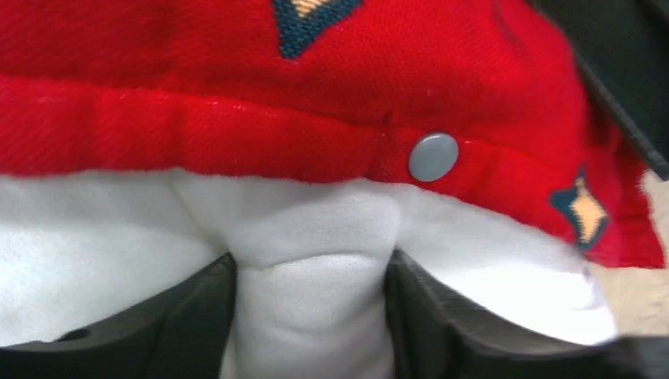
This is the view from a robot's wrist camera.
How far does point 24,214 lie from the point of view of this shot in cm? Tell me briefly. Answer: Point 24,214 appears at a camera distance of 10.7 centimeters.
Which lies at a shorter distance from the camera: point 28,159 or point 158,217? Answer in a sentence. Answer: Of point 28,159 and point 158,217, the camera is closer to point 28,159.
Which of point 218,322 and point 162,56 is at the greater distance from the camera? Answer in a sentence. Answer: In terms of distance to the camera, between point 218,322 and point 162,56 the larger belongs to point 218,322.
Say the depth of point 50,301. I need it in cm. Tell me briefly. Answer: The image puts point 50,301 at a depth of 11.4 centimeters.
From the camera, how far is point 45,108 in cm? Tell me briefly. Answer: In camera coordinates, point 45,108 has a depth of 8.6 centimeters.
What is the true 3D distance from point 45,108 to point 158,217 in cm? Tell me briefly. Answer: The Euclidean distance from point 45,108 to point 158,217 measures 4.2 centimeters.
